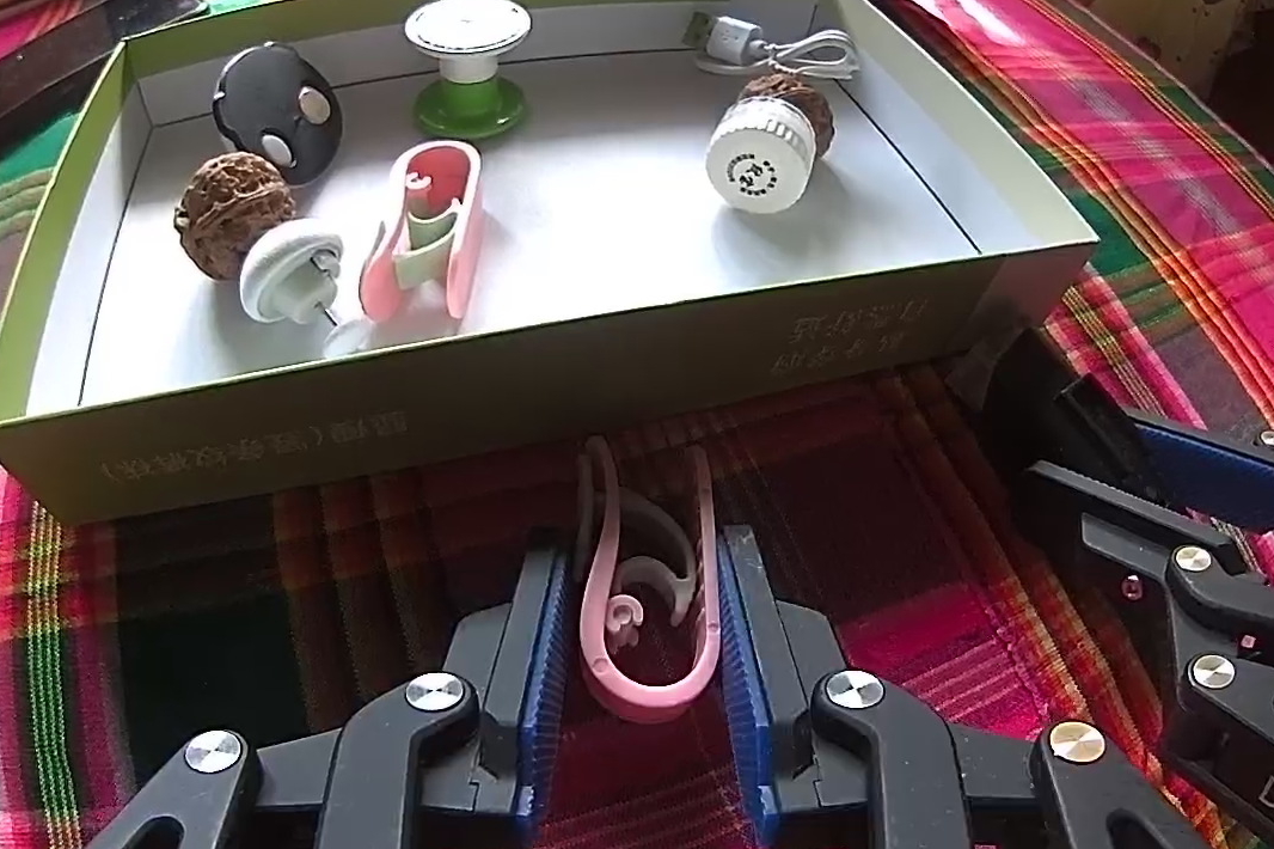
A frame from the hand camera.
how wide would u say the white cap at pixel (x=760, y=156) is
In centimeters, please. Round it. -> 3 centimeters, roughly.
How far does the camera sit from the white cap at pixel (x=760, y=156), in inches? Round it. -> Maybe 7 inches.
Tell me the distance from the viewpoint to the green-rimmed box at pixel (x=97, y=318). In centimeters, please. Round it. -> 15 centimeters.
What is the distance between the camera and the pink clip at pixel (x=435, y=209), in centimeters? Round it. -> Roughly 17 centimeters.
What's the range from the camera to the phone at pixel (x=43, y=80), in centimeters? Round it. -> I'd say 20 centimeters.
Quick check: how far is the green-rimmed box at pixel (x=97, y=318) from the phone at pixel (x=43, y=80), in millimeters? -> roughly 146 millimeters
